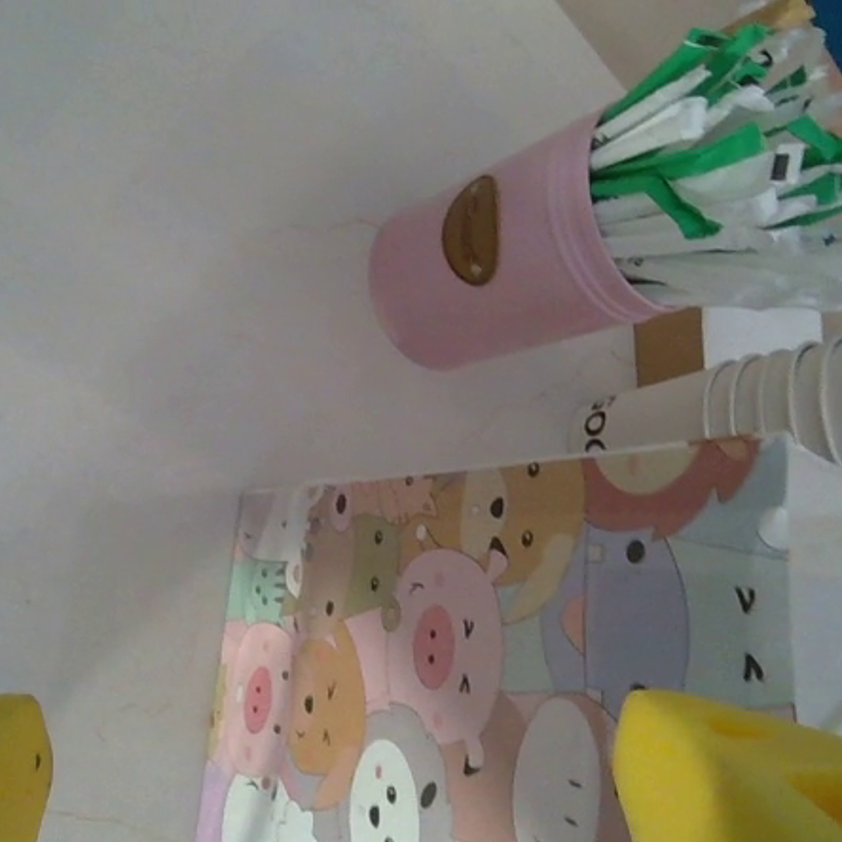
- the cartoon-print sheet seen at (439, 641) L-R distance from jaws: right 3.5 centimetres
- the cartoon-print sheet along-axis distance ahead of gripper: 11.4 centimetres
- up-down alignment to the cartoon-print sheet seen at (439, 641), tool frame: down 8.1 centimetres
